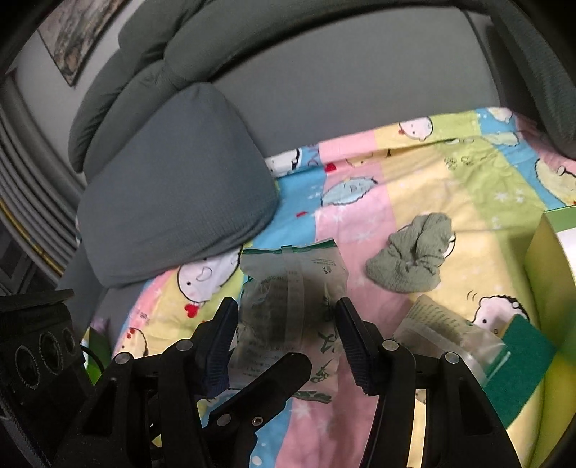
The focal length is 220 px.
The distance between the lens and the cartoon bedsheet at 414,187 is 29.0 cm.
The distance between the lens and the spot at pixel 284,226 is 38.3 cm.
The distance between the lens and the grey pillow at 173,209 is 36.4 cm.
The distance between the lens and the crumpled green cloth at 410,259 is 20.3 cm.
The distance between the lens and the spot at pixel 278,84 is 38.0 cm.
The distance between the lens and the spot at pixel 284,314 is 11.6 cm.
